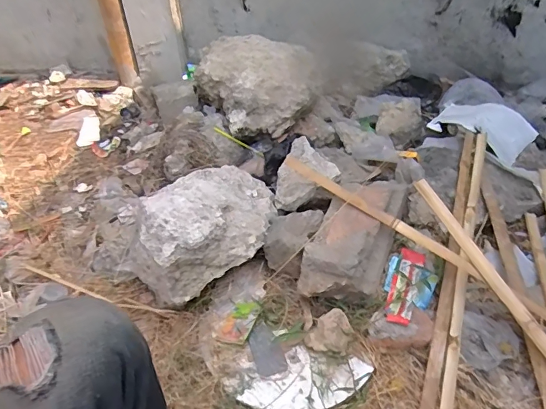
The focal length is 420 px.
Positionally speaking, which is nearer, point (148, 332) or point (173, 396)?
point (173, 396)

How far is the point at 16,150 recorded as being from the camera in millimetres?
1369

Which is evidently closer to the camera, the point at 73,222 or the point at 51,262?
the point at 51,262

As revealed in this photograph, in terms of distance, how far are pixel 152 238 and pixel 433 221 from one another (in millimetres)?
662

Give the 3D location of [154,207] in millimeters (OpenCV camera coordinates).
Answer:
(-246, 5, 883)

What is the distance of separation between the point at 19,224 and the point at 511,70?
1.591m

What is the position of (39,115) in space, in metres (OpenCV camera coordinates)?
(-0.795, -0.304, 1.448)

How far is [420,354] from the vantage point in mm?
835

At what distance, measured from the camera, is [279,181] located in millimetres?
1056

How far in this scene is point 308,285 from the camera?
0.862m

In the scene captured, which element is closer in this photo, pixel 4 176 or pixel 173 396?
pixel 173 396

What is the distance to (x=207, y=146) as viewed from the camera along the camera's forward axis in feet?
3.792

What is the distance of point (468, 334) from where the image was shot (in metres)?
0.863

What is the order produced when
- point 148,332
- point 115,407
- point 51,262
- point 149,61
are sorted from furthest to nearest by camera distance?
1. point 149,61
2. point 51,262
3. point 148,332
4. point 115,407

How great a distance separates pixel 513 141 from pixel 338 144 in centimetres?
49.2

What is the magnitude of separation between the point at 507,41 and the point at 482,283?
0.881 m

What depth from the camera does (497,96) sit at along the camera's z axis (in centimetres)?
136.7

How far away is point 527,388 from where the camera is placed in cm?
76.9

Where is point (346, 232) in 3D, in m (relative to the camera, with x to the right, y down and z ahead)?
(0.156, 0.059, 0.897)

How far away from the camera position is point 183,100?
1401 mm

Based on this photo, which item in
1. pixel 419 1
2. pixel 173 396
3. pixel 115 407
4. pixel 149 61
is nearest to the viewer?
pixel 115 407

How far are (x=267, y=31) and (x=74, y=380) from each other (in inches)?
54.36

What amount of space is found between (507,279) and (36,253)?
1.096m
